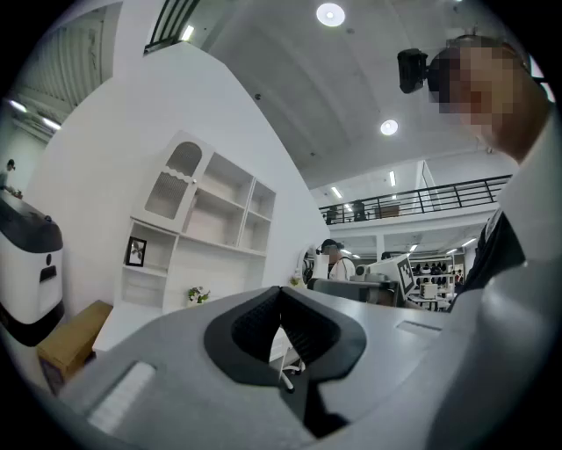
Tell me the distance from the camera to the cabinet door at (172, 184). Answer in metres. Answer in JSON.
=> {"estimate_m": 0.65}
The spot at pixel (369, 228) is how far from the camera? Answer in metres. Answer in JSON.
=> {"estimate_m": 3.80}
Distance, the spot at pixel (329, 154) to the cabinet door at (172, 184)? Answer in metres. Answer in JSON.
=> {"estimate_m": 5.83}
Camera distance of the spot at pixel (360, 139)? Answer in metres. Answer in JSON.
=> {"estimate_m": 4.00}
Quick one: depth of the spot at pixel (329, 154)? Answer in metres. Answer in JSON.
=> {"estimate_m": 5.04}
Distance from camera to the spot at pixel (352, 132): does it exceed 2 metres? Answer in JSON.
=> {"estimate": true}
